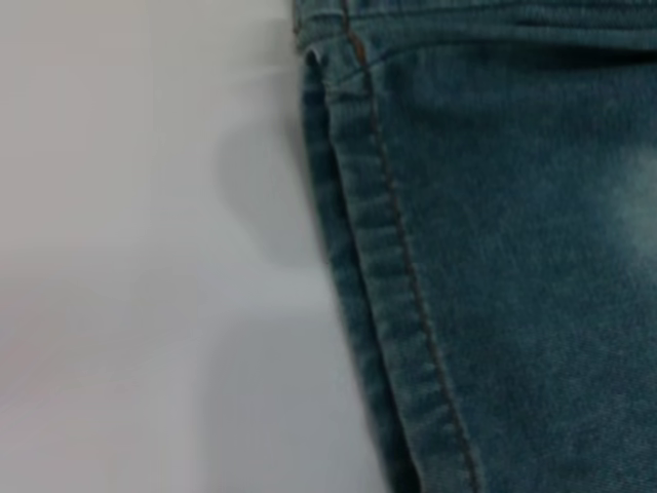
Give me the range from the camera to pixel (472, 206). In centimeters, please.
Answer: The depth is 21.8 cm.
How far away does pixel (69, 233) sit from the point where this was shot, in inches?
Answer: Maybe 8.7 in.
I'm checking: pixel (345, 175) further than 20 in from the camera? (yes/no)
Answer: no
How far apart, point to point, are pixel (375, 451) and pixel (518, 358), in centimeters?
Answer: Roughly 5.6 cm.
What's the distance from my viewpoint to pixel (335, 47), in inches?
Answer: It's roughly 8.3 in from the lens.
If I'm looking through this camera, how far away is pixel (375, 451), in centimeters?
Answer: Maybe 20.2 cm.
